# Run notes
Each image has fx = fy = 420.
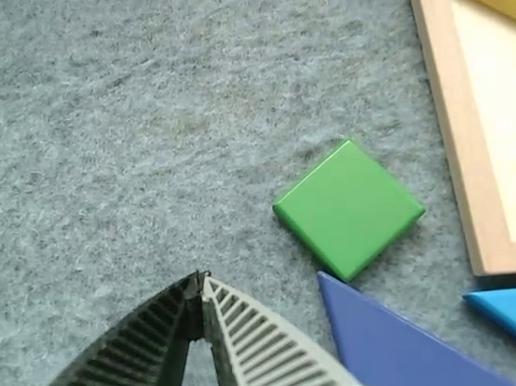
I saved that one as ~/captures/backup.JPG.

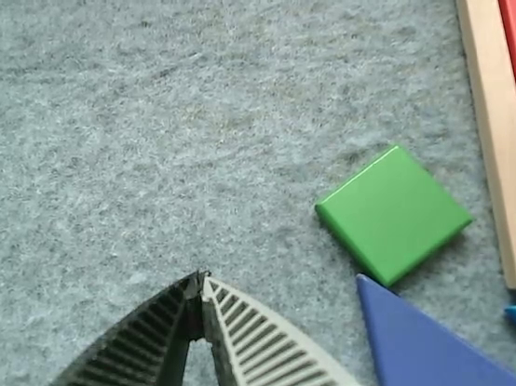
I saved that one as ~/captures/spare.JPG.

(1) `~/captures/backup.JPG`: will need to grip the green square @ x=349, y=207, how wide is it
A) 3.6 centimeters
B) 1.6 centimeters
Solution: A
